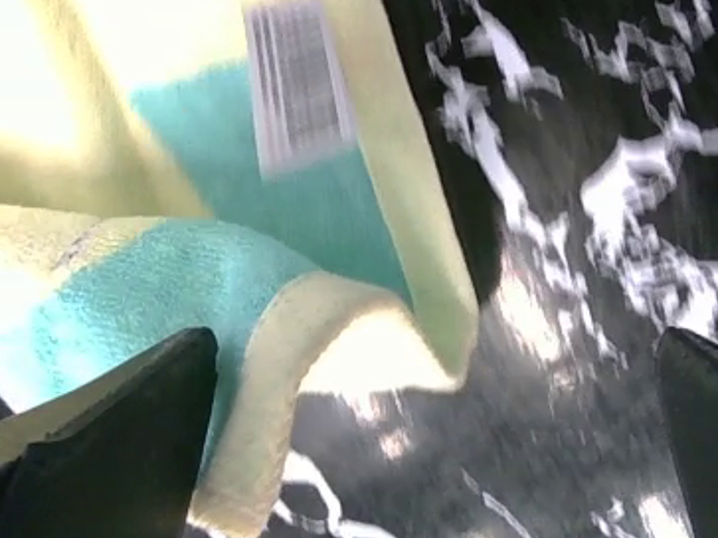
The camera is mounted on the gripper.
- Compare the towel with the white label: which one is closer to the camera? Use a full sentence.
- Of the towel and the white label, the one in front from the camera's view is the white label.
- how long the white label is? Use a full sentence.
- The estimate for the length of the white label is 30 mm.
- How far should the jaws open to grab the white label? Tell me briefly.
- The white label is roughly 18 mm across.
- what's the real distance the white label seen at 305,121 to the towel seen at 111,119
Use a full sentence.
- Measured in 3D, the distance from the white label seen at 305,121 to the towel seen at 111,119 is 75 mm.
